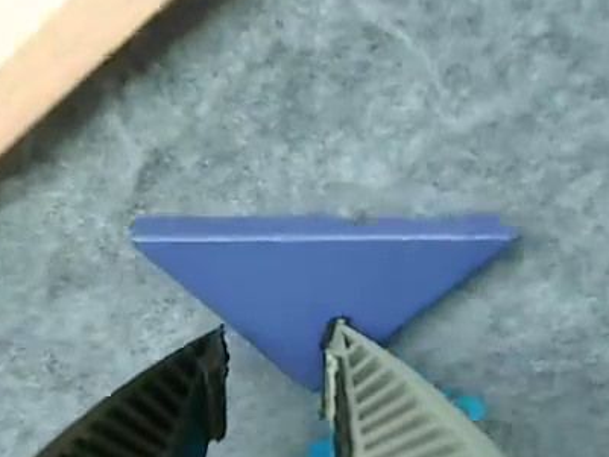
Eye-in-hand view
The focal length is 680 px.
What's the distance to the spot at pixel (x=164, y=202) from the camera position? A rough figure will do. The depth is 11cm.
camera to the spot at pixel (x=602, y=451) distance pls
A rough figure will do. It's about 13cm away.
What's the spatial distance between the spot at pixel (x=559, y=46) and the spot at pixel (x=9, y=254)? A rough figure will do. They're about 9cm apart.
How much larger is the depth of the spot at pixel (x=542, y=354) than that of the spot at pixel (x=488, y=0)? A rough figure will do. I'd say 3cm.
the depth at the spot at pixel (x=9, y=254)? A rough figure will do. I'd say 11cm.
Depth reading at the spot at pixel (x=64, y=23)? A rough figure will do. The spot at pixel (x=64, y=23) sits about 9cm away.
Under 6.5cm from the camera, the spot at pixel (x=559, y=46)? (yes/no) no
